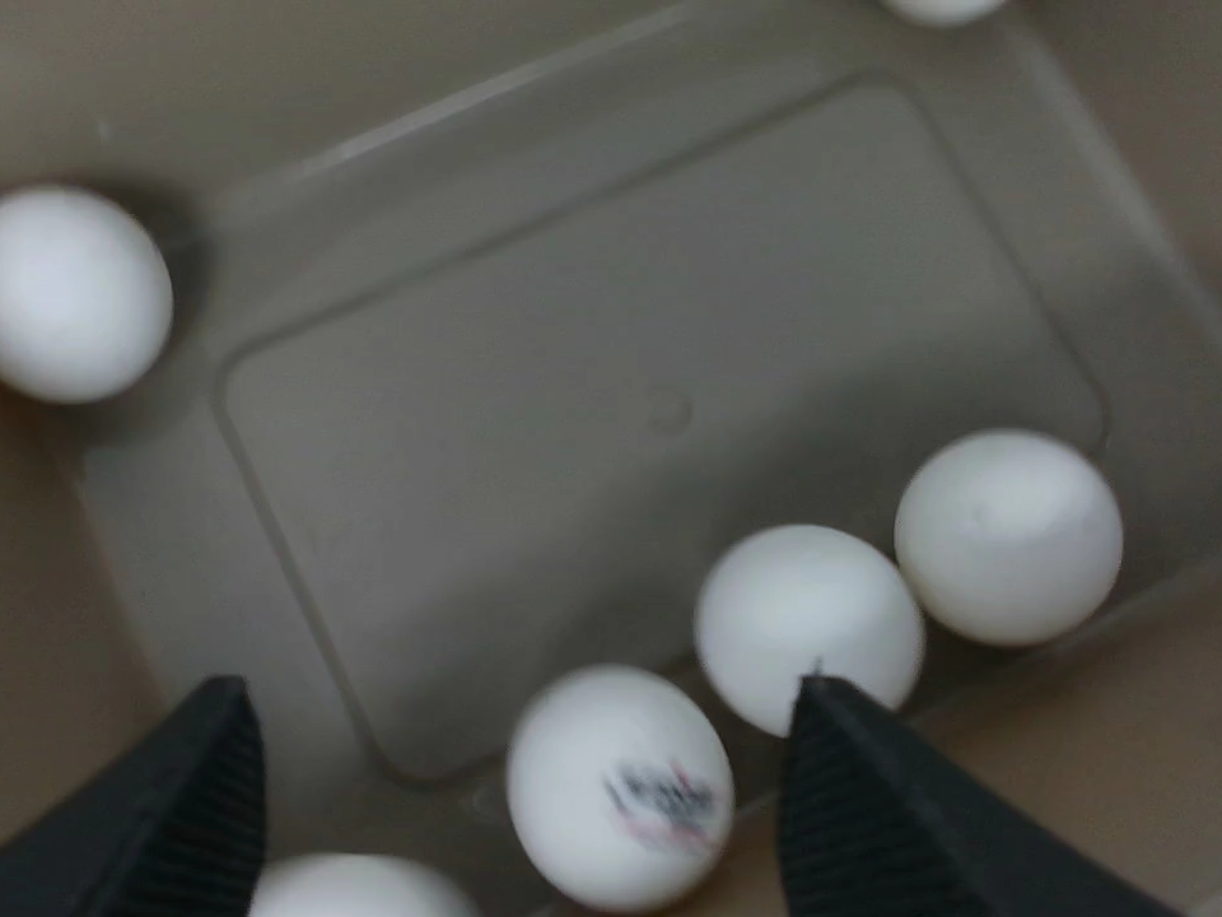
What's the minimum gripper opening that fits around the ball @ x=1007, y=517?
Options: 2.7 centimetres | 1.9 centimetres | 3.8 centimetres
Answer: 3.8 centimetres
